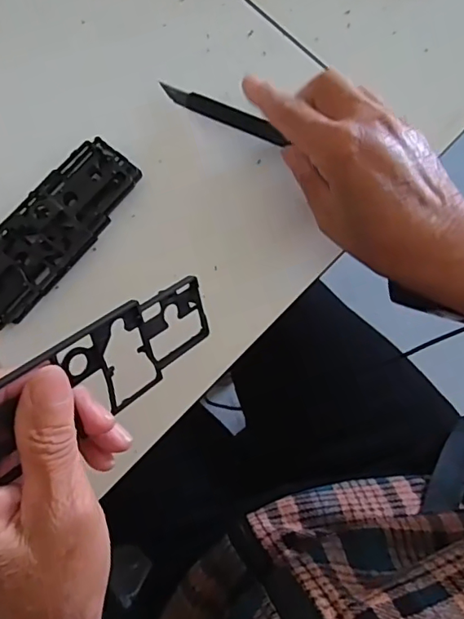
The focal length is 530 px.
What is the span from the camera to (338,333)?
533mm

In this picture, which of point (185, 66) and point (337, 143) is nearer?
point (337, 143)

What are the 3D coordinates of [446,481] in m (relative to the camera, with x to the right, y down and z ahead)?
(0.160, 0.128, 0.404)

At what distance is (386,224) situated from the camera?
0.270 meters

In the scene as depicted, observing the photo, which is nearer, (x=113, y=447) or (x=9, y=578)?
(x=9, y=578)

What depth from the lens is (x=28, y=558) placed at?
0.605 feet

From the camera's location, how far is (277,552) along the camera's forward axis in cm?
36.0

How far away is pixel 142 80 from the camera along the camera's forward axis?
1.128 ft

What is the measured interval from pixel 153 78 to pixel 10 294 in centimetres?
16.8

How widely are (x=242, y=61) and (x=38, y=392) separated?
261 mm

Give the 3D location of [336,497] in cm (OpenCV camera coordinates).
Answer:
(7.7, 13.8, 39.7)

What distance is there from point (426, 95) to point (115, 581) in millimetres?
348

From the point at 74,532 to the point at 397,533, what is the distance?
21.8cm

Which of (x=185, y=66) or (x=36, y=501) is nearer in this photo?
(x=36, y=501)

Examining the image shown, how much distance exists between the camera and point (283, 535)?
367 millimetres

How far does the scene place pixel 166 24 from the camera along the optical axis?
35.1cm

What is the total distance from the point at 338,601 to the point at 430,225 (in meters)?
0.189

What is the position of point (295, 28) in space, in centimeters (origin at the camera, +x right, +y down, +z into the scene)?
(4.3, -19.0, 35.6)

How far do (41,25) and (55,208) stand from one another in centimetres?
13.8

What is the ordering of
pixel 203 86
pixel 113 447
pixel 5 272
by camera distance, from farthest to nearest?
pixel 203 86, pixel 5 272, pixel 113 447

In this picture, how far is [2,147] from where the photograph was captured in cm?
33.2

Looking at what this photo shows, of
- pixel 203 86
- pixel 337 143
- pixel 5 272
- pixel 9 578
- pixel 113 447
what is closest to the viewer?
pixel 9 578

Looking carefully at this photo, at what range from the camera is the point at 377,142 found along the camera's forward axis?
26.2 cm
